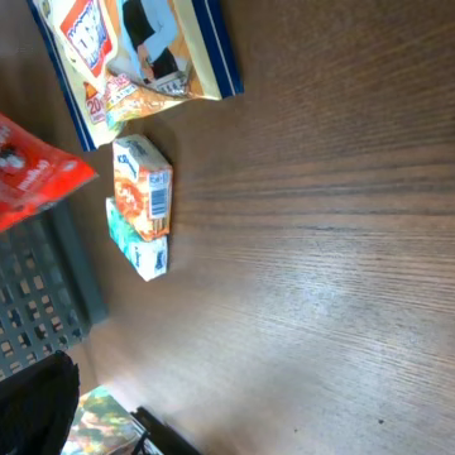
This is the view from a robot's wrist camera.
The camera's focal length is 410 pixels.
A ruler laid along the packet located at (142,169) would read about 8.6cm.
